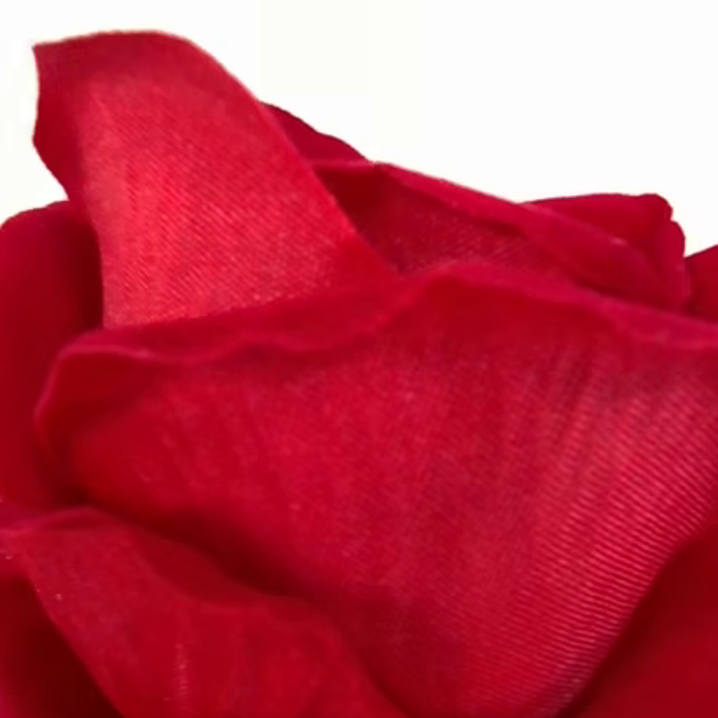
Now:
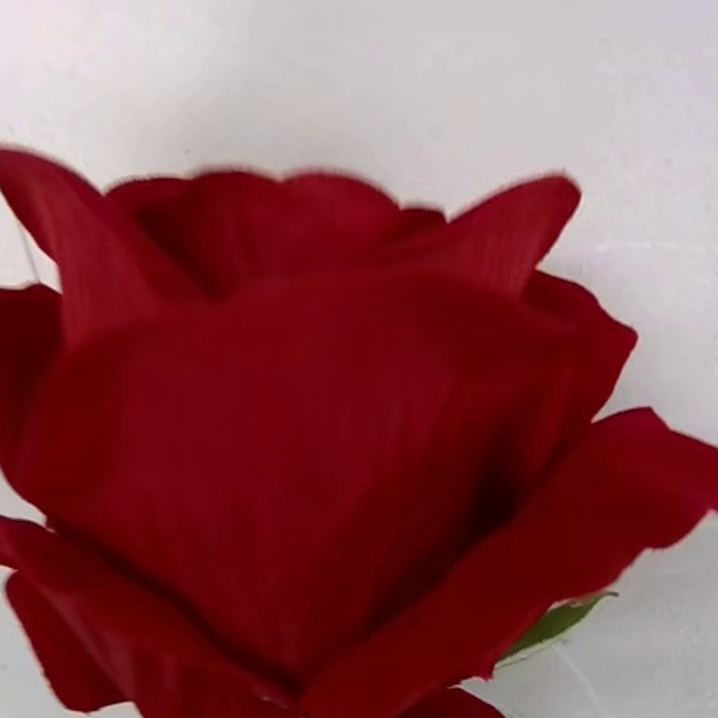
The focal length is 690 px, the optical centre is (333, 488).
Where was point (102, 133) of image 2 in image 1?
out of view
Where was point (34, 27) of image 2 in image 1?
out of view
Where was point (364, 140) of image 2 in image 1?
out of view
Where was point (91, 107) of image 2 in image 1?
out of view
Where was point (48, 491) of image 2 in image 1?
on the gripper
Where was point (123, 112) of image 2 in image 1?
out of view
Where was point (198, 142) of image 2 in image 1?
out of view
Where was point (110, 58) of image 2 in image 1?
out of view
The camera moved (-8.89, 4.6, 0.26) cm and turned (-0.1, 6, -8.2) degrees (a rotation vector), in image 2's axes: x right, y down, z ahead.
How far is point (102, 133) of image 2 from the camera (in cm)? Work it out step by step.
Match in image 1: out of view, so can't triangulate
Depth ≈ 10.7 cm
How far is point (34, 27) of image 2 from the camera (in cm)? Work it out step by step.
Match in image 1: out of view, so can't triangulate
Depth ≈ 10.5 cm
